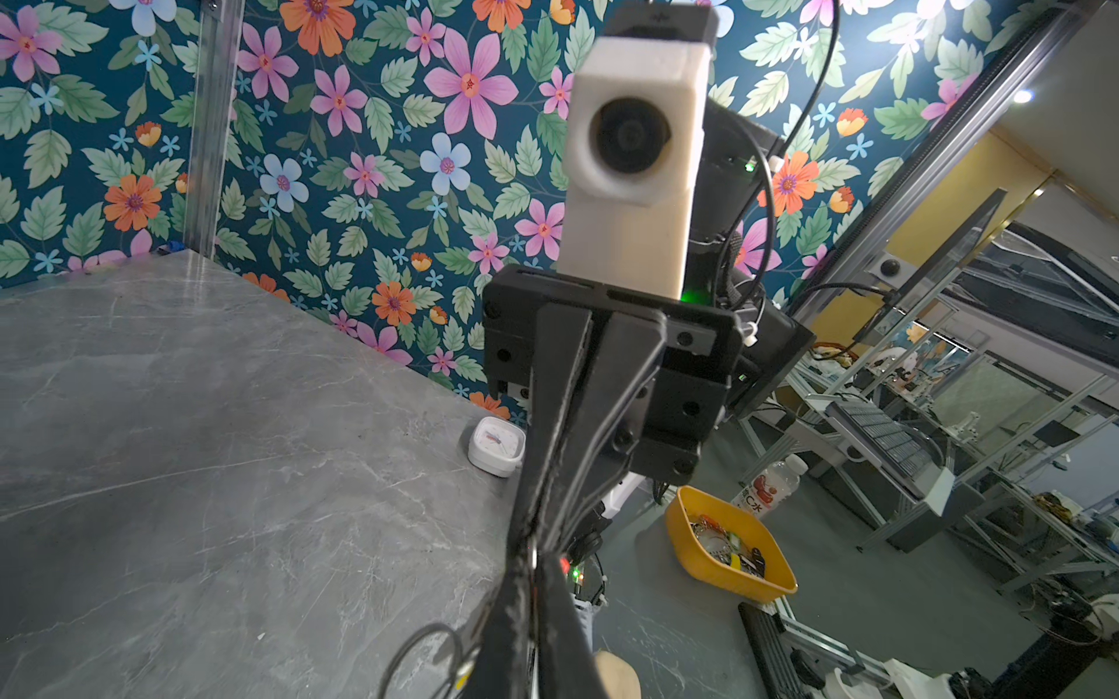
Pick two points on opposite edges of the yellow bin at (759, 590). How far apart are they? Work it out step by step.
True size: about 26.1 cm
Edges: (666, 520), (794, 577)
Size in the image = sqrt((794 - 666)^2 + (577 - 520)^2) = 140 px
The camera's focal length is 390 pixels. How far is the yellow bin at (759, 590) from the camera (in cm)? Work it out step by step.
Distance from the camera = focal length * true size / size in the image = 390 * 26.1 / 140 = 72.7 cm
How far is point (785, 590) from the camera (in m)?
0.685
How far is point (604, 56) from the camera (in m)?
0.111
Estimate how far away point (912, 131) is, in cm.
57.0
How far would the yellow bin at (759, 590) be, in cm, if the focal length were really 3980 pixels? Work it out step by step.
Distance from the camera = focal length * true size / size in the image = 3980 * 26.1 / 140 = 742.0 cm
